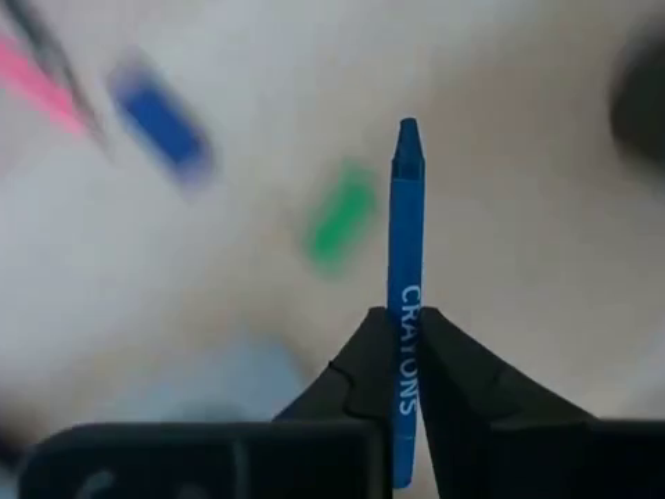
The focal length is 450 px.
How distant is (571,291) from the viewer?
9.54 inches

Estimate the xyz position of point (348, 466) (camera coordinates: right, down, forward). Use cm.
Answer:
(0.1, 1.7, 3.6)

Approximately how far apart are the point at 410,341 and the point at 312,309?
0.15m

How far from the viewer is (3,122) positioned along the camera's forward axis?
8.44 inches

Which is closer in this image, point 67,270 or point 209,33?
point 209,33

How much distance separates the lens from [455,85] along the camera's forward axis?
0.21 m

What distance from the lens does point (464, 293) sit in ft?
0.79

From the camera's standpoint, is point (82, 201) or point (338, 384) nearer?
point (338, 384)

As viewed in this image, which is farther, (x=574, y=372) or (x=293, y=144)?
(x=574, y=372)

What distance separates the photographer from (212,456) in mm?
36

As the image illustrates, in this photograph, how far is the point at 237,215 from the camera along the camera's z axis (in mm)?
228

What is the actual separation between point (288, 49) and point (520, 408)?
191 millimetres

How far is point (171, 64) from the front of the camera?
20.8 cm

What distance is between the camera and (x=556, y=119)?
21.5 centimetres

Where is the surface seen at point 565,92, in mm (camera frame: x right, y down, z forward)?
(115, -77, 212)

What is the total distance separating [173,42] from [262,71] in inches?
1.59

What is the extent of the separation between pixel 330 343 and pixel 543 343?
12.4cm

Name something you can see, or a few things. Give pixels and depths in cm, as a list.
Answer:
- blue crayon [405,279]: 9.5 cm
